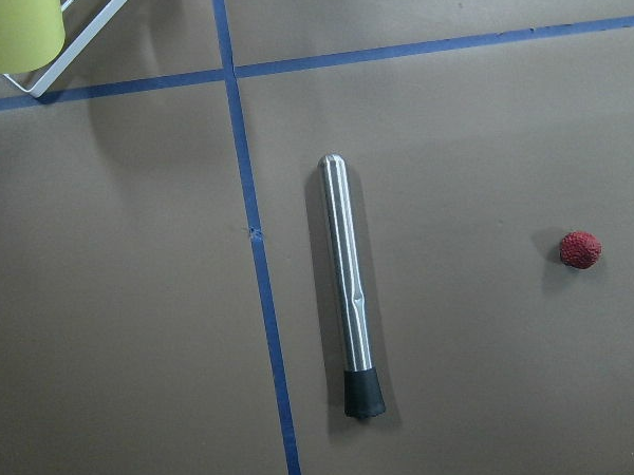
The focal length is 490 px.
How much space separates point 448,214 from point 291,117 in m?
0.155

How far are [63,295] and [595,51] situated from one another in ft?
1.621

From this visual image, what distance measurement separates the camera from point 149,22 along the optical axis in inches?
15.67

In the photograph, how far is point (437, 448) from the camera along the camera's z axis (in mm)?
407

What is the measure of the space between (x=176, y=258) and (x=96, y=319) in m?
0.078

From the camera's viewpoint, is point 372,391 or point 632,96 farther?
point 632,96

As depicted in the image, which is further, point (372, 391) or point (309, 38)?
point (309, 38)

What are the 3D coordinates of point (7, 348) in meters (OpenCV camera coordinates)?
(-0.240, 0.086, 0.376)

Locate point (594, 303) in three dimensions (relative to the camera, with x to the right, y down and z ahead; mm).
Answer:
(238, 57, 425)

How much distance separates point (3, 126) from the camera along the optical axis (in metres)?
0.383

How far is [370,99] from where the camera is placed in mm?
414

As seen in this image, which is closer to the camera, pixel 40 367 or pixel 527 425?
pixel 40 367

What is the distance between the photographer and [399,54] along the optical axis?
418 mm

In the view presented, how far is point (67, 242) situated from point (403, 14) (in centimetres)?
33.5

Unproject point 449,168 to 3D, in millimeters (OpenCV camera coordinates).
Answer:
(112, -59, 418)

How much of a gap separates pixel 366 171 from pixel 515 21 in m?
0.188

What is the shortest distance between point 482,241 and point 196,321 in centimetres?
24.6

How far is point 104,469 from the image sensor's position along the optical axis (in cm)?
38.0

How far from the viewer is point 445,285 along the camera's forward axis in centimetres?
41.3

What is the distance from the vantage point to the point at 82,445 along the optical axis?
1.243 ft

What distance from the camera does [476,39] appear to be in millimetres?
425
